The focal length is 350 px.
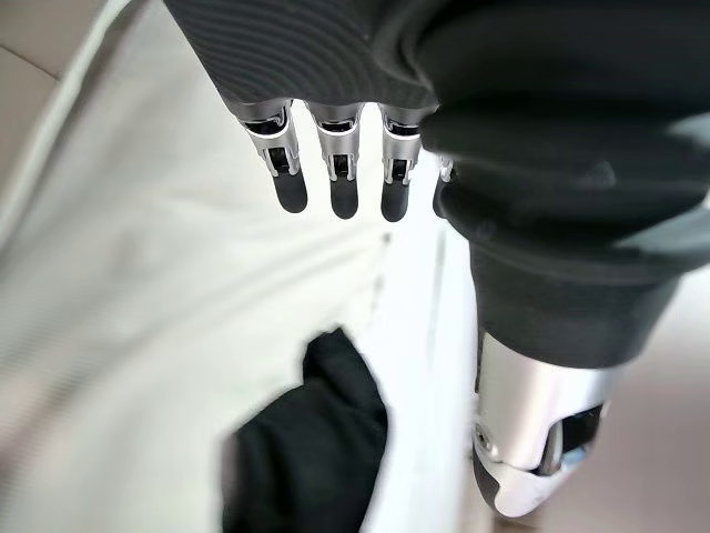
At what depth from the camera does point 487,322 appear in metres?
0.08

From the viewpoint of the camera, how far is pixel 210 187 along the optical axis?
1.221ft

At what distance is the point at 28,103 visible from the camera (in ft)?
1.18

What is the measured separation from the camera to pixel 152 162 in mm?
367

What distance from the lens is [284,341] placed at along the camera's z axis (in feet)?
1.43

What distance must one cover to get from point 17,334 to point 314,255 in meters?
0.31

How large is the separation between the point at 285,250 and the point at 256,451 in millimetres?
231

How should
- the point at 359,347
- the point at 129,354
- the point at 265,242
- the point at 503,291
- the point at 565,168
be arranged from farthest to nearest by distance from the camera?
the point at 359,347 → the point at 265,242 → the point at 129,354 → the point at 503,291 → the point at 565,168

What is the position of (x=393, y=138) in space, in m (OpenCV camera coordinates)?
(0.011, -0.061, 0.144)

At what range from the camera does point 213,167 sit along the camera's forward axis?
14.81 inches

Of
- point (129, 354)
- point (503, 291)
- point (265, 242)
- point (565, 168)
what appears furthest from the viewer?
point (265, 242)

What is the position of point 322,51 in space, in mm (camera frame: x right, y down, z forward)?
(-9, -46, 68)

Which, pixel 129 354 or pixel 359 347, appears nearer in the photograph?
pixel 129 354

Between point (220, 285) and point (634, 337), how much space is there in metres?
0.36

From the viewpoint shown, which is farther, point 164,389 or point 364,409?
point 364,409

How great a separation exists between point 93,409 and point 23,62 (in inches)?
14.61

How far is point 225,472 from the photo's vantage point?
0.37 m

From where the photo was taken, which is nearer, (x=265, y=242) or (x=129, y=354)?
(x=129, y=354)

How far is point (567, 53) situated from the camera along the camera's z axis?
0.04m

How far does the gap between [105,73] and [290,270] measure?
31.6cm

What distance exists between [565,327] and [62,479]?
397 mm

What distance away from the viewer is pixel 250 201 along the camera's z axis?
0.40 meters

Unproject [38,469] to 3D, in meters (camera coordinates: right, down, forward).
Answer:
(-0.275, 0.152, 0.290)
